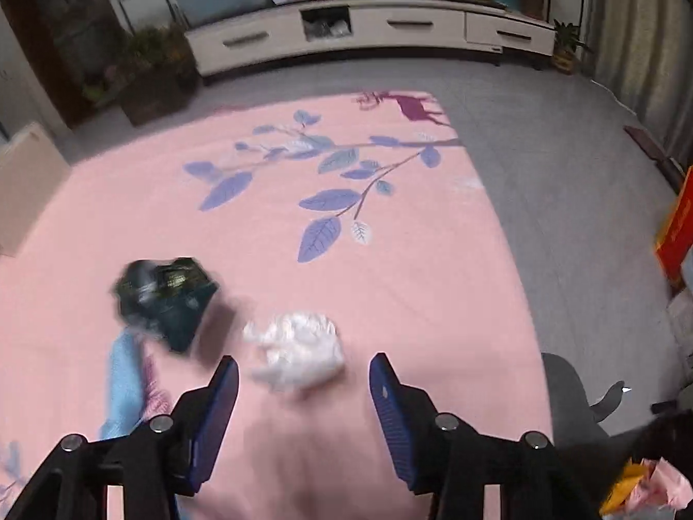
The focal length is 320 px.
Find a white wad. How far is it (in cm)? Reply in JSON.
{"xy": [297, 349], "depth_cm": 15.1}
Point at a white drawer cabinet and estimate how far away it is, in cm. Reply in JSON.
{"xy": [362, 29], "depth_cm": 121.3}
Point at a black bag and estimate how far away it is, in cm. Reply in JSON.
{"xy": [165, 297], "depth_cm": 16.8}
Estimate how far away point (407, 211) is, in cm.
23.2
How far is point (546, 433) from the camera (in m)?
0.131
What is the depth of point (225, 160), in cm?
31.0
